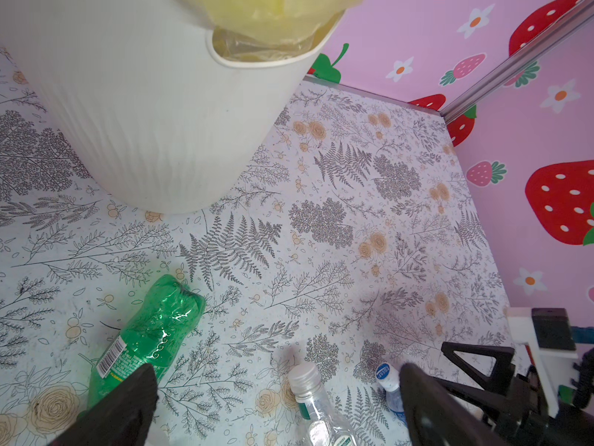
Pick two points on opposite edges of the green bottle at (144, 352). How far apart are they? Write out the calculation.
True size ≈ 5.6 cm
Endpoints: (119, 333), (167, 369)
Size in the image = √((167 - 119)² + (369 - 333)²) = 60 px
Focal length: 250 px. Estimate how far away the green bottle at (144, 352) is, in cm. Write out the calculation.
Distance from the camera = focal length · true size / size in the image = 250 · 5.6 / 60 = 23.3 cm
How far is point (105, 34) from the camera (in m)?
0.11
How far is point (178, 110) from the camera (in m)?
0.16
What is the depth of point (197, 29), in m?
0.11
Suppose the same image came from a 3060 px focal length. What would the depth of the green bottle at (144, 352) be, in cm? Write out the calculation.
Distance from the camera = focal length · true size / size in the image = 3060 · 5.6 / 60 = 285.6 cm
